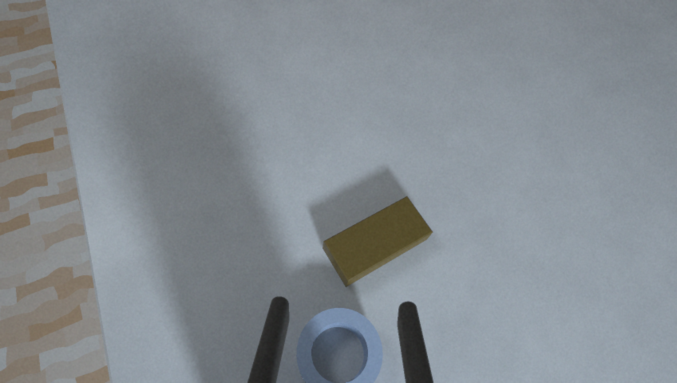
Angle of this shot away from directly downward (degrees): 26 deg
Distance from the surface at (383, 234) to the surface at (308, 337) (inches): 3.1 inches
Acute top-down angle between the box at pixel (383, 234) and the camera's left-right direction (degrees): 31 deg
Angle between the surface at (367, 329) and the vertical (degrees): 90 deg
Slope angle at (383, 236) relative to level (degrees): 0 deg
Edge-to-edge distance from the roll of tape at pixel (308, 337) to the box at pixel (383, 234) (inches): 0.6 inches
